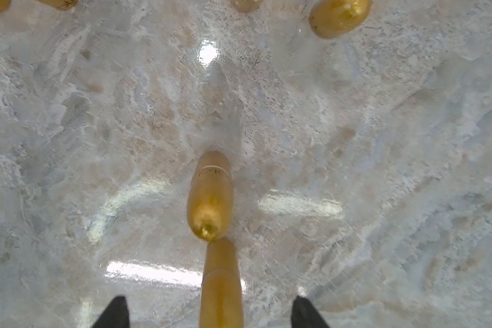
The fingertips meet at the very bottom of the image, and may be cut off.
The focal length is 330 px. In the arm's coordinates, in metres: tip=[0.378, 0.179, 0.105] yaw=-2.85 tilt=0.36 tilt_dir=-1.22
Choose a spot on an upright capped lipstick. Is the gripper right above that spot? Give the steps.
Upright capped lipstick: at (220, 305)
Where the gripper would land: (221, 201)
Error right in the picture ~ 0.000 m
Error up in the picture ~ -0.023 m
Picture right, in the arm's axes = (cos(yaw), sin(yaw)) = (cos(-2.85), sin(-2.85)) = (-0.958, -0.287)
Picture up, in the arm's axes = (-sin(yaw), cos(yaw)) = (0.287, -0.958)
Move = error right * picture right + error up * picture up = 0.000 * (-0.958, -0.287) + (-0.023) * (0.287, -0.958) = (-0.007, 0.022) m
Goal = tip + move = (0.378, 0.179) + (-0.007, 0.022) = (0.371, 0.201) m
Length of the move = sqrt((-0.007)**2 + 0.022**2) = 0.023 m
Lined up (within 0.02 m)? 0.023 >= 0.02, so no
